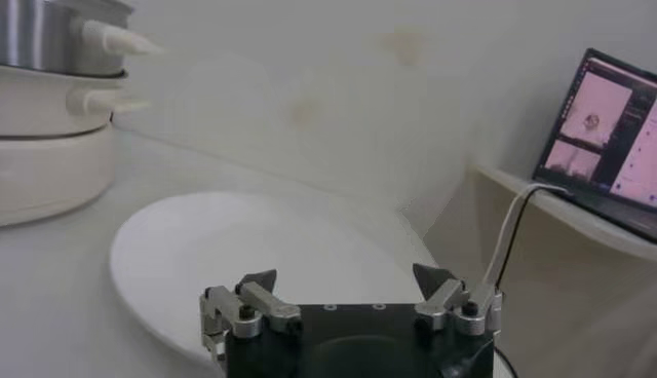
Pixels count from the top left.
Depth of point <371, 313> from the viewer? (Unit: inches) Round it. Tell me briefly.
Measured from the camera, point <371, 313> is 6 inches away.
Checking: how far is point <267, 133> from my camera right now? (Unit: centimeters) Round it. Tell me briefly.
Seen from the camera, point <267, 133> lies at a depth of 69 centimeters.
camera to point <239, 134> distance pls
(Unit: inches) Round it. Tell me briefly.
In camera coordinates, point <239, 134> has a depth of 27 inches.
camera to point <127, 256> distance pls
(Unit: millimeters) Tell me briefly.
The camera is separated from point <127, 256> by 297 millimeters.
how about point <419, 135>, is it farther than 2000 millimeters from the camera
no
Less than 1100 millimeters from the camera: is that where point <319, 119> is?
yes
